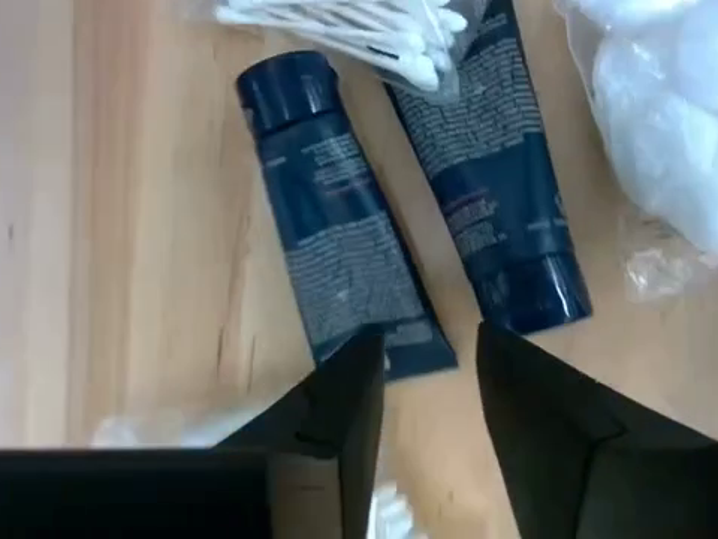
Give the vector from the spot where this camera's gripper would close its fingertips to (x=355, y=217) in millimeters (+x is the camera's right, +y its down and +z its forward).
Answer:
(-19, -33, 31)

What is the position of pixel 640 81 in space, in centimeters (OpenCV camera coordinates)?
(6.8, -4.5, 11.2)

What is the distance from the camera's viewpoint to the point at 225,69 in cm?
16.6

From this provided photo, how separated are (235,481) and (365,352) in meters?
0.06

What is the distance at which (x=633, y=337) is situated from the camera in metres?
0.14

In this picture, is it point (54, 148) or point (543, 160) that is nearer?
point (543, 160)

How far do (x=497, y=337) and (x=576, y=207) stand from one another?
60mm

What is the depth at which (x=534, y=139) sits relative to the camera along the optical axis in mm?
125

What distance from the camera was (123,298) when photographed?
0.597ft

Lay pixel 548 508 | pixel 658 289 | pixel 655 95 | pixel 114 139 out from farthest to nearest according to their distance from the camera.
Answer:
1. pixel 114 139
2. pixel 658 289
3. pixel 655 95
4. pixel 548 508

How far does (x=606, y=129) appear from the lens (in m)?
0.12

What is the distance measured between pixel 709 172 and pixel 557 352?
64 mm

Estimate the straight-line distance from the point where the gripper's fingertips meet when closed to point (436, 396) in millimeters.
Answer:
51

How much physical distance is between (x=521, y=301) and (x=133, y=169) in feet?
0.46

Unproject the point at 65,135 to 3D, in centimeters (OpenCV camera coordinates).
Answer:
(-10.6, -4.9, 18.4)

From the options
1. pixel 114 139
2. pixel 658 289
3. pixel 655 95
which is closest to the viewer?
pixel 655 95

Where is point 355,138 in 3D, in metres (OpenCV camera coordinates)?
(-0.001, -0.038, 0.140)

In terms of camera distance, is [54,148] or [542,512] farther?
[54,148]

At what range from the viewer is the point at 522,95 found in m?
0.13

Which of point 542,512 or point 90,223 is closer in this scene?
point 542,512

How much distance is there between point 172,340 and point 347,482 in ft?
0.43

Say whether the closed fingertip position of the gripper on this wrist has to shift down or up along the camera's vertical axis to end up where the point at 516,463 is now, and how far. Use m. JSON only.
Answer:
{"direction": "down", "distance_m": 0.018}

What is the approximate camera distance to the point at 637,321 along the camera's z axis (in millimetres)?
137

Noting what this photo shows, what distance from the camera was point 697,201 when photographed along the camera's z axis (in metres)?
0.11

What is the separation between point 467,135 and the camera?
0.13 metres

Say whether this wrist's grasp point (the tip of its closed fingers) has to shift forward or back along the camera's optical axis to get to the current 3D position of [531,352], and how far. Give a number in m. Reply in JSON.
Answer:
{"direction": "back", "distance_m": 0.019}

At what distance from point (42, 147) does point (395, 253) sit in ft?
0.46
